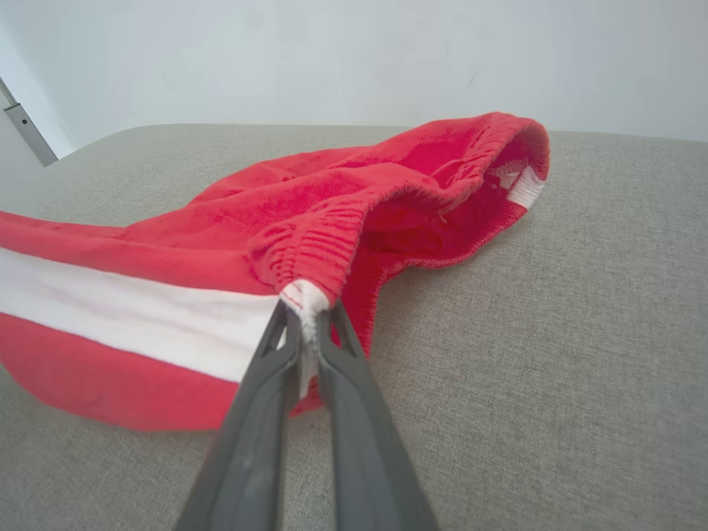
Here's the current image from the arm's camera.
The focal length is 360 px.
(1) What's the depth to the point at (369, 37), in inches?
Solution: 21.3 inches
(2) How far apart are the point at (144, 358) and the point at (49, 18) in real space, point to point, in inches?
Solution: 39.8 inches
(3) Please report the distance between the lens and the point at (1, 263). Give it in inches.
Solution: 6.8 inches
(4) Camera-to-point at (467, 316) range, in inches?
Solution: 7.4 inches
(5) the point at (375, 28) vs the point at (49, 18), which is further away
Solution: the point at (49, 18)
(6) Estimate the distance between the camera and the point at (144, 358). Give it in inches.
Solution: 5.7 inches
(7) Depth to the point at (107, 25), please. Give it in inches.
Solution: 27.7 inches
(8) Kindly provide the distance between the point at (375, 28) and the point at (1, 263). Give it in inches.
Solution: 20.9 inches
